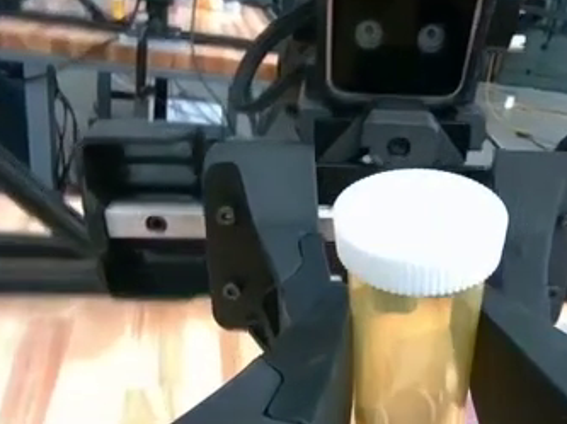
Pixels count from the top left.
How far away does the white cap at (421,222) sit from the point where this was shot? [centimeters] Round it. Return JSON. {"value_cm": 8}
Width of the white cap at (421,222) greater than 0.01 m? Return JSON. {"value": true}
